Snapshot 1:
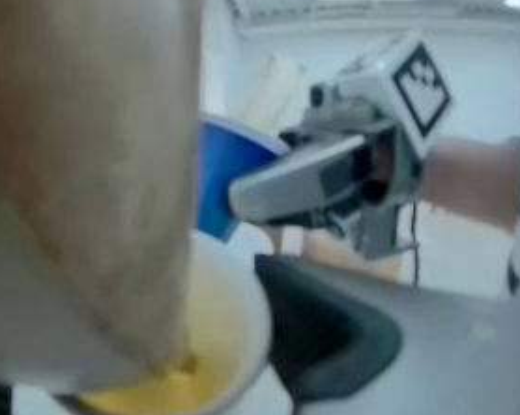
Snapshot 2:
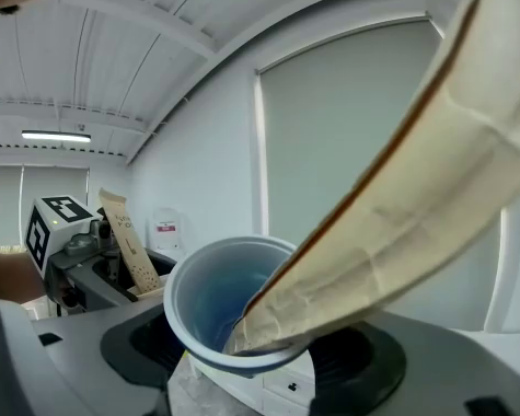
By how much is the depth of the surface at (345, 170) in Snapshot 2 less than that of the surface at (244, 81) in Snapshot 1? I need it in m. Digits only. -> 2.87
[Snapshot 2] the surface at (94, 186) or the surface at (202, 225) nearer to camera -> surface at (202, 225)
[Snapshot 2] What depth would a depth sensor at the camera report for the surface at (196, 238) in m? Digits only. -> 1.53
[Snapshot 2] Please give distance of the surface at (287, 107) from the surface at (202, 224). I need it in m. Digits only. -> 1.23
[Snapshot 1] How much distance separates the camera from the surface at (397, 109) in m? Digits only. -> 0.18
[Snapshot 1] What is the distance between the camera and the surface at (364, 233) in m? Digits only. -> 0.23
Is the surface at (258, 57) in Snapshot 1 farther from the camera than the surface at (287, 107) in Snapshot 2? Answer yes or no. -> yes
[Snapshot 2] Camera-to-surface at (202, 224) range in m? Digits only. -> 1.47
